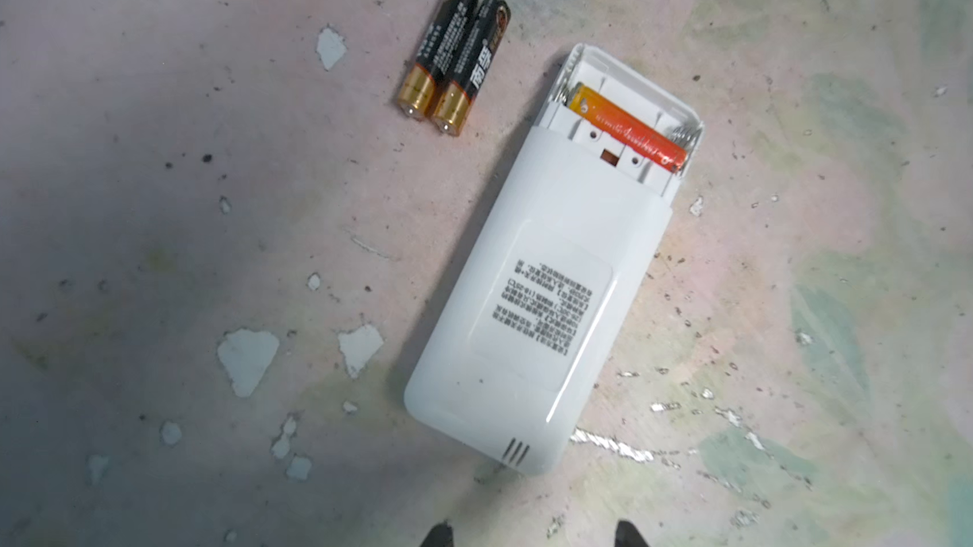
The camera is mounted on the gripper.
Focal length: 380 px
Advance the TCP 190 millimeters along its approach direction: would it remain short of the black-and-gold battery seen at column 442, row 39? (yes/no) no
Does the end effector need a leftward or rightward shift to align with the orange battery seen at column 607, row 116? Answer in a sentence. Compared with the jaws, the orange battery seen at column 607, row 116 is off to the right.
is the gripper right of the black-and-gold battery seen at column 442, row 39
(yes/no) yes
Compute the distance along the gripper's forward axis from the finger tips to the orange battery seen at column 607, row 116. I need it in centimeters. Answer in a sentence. In the gripper's forward direction, the gap from the tips to the orange battery seen at column 607, row 116 measures 8 centimeters.
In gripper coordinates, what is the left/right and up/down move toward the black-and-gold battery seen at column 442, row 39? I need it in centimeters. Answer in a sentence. To center the black-and-gold battery seen at column 442, row 39 on the tool axis, the gripper moves 3 centimeters to the left and 11 centimeters up.
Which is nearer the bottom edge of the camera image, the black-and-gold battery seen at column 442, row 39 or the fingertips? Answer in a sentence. The fingertips are nearer the bottom of the camera image than the black-and-gold battery seen at column 442, row 39.
